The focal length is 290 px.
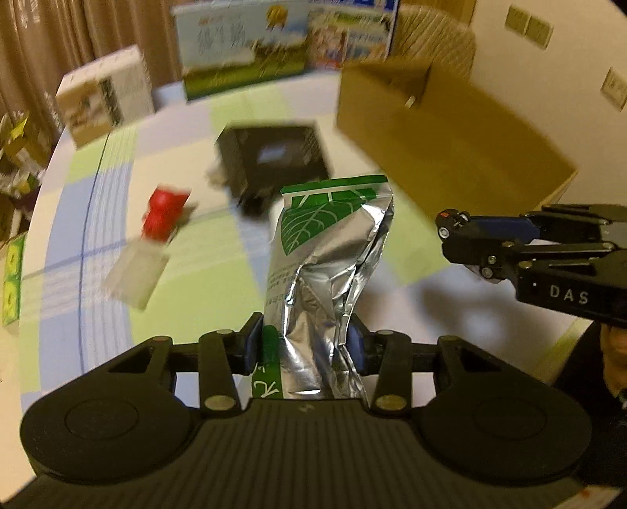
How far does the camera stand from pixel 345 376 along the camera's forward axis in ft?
0.383

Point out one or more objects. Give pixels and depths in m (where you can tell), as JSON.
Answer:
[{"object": "open brown cardboard box", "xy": [443, 145], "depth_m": 0.284}, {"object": "pale clear block", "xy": [135, 275]}, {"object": "black box", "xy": [274, 156], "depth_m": 0.310}, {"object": "crumpled silver foil pouch", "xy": [329, 251], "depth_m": 0.134}, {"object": "white carton", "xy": [106, 97], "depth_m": 0.391}, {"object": "checked tablecloth", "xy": [187, 312], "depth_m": 0.277}]

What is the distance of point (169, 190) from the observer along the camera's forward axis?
318mm

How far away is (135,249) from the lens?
12.41 inches

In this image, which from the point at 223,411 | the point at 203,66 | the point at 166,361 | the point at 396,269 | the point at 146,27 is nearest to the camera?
the point at 223,411

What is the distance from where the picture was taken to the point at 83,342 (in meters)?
0.241

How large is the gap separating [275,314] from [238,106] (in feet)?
1.619

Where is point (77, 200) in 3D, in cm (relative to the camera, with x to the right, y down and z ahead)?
(-36.4, -7.8, 35.5)

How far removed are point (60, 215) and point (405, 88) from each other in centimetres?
62.9

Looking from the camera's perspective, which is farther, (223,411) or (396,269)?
(396,269)

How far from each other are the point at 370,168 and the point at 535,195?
0.287 metres

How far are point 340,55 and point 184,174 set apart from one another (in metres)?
0.473

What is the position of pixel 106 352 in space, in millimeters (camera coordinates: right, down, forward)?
(-208, 108, 240)

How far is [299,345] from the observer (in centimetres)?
12.2

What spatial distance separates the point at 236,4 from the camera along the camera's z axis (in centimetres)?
38.6

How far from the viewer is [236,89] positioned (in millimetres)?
538

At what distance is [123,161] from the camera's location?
405 millimetres

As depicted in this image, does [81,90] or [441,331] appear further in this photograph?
[81,90]
